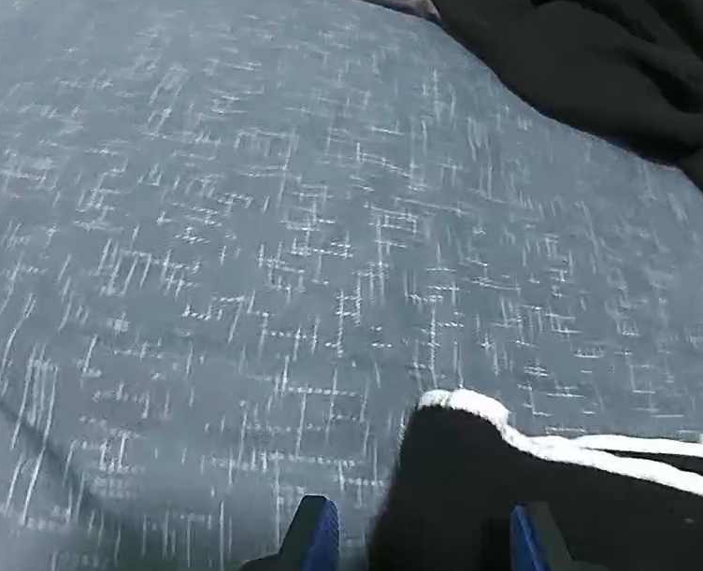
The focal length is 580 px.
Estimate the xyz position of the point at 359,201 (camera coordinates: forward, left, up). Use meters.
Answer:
(0.215, -0.003, 0.032)

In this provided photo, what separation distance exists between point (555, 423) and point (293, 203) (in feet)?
0.393

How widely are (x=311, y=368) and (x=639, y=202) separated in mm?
215

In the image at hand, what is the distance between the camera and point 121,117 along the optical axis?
0.690 ft

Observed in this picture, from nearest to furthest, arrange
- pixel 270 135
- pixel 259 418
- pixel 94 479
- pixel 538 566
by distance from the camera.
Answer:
pixel 538 566
pixel 94 479
pixel 259 418
pixel 270 135

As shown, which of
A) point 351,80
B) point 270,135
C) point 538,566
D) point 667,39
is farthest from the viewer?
point 667,39

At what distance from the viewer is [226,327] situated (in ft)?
0.555

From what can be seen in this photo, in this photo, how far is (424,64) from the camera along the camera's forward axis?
28.8 cm

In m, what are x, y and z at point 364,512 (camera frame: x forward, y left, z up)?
(0.147, -0.003, -0.061)

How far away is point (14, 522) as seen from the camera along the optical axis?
0.117 meters

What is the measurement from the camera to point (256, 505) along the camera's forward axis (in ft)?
0.457

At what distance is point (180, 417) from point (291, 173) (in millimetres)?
104

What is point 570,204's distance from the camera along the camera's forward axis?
258 mm

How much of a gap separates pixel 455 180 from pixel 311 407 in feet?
0.405

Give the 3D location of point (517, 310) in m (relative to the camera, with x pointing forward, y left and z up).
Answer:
(0.207, -0.061, -0.009)

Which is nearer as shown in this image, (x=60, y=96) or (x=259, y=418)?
(x=259, y=418)

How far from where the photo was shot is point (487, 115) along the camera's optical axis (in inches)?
10.89

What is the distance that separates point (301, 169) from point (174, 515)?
0.134 m

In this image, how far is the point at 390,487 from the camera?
0.152m

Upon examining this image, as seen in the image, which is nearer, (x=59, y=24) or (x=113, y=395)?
(x=113, y=395)

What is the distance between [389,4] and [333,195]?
0.176 m

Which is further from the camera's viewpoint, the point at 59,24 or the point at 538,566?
the point at 59,24

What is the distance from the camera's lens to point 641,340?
22.1cm
